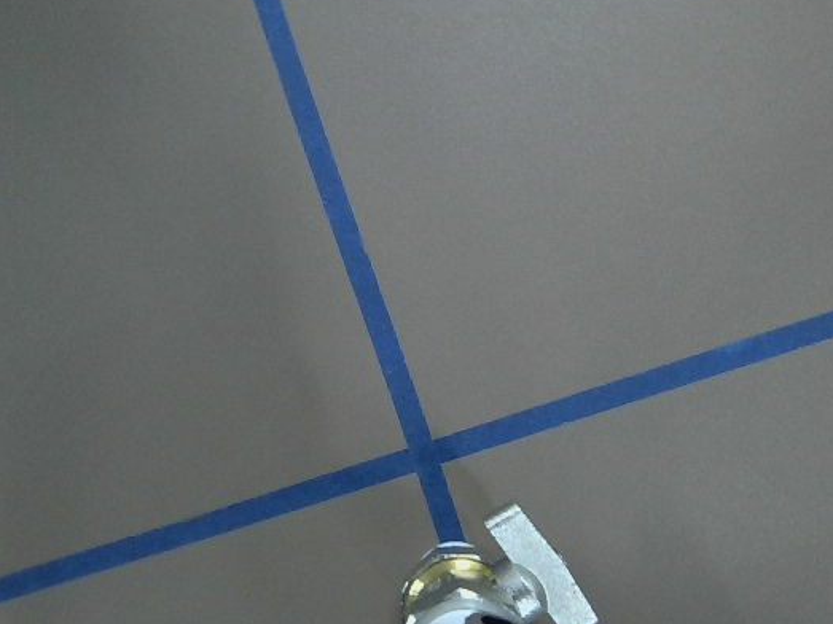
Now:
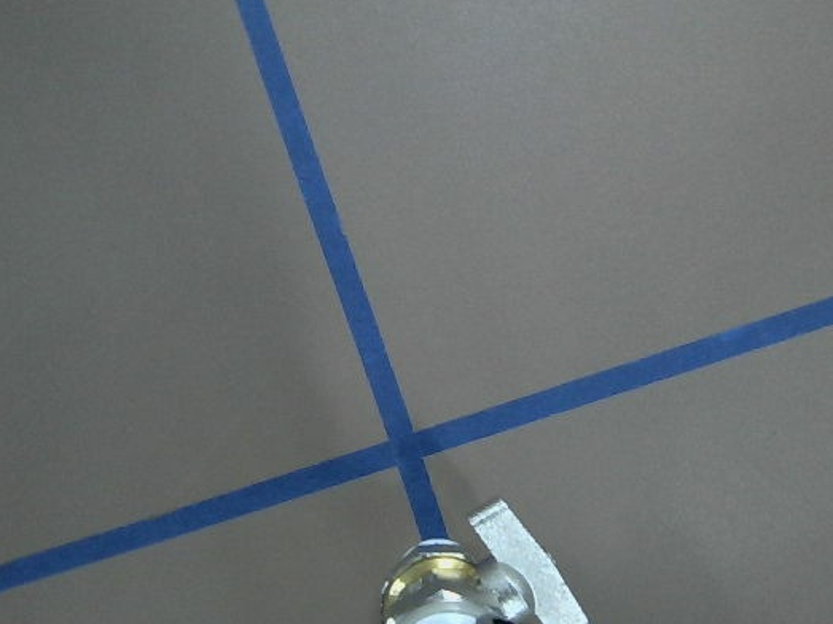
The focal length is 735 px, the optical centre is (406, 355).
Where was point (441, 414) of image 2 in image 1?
[458, 423]
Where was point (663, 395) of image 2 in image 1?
[670, 405]
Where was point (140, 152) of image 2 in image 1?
[174, 174]
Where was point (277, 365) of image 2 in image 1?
[303, 376]
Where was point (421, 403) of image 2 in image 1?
[439, 412]
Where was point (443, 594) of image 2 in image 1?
[461, 592]
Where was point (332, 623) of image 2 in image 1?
[354, 621]
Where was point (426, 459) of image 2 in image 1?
[443, 465]
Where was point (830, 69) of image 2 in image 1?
[830, 93]
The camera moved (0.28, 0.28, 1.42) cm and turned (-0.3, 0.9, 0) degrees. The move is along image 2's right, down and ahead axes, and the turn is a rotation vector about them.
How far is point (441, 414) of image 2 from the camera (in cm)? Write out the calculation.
Match in image 1: (458, 423)
Lens distortion: small
Without the rotation = (458, 423) rotated by (0.3, -0.9, 0) degrees = (446, 419)
Parallax in x = 446 - 441 = 5 px, too small to triangulate
Depth by eye ≈ 27.1 cm
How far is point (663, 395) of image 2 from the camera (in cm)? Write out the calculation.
Match in image 1: (670, 405)
Lens distortion: small
Without the rotation = (670, 405) rotated by (0.3, -0.9, 0) degrees = (657, 401)
Parallax in x = 657 - 663 = -6 px, too small to triangulate
Depth by eye ≈ 26.9 cm
